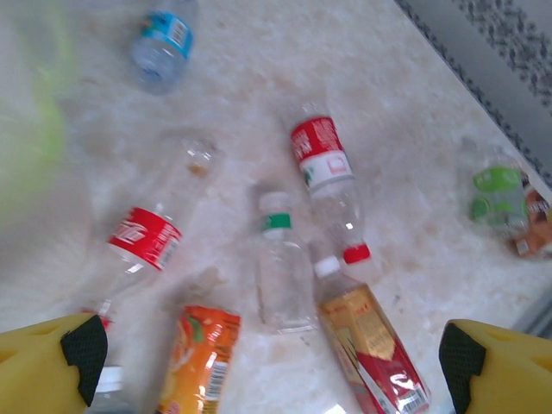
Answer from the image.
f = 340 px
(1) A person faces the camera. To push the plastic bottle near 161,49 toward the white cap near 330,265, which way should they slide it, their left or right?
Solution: left
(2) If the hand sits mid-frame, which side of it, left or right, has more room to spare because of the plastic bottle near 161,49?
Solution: right
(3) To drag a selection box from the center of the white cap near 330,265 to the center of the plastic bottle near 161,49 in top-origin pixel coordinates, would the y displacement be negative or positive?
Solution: negative
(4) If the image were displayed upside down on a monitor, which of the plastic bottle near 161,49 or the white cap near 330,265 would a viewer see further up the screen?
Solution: the white cap
